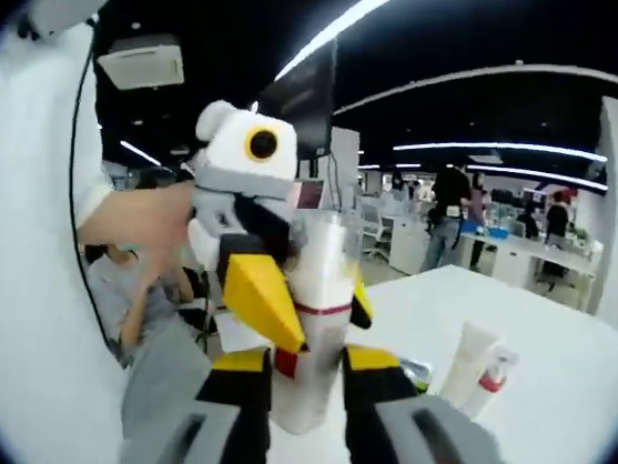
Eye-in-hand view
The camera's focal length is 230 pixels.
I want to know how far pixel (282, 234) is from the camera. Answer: Close to 0.16 metres.
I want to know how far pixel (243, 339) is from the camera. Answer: Close to 0.50 metres.
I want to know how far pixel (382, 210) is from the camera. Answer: Close to 3.45 metres.
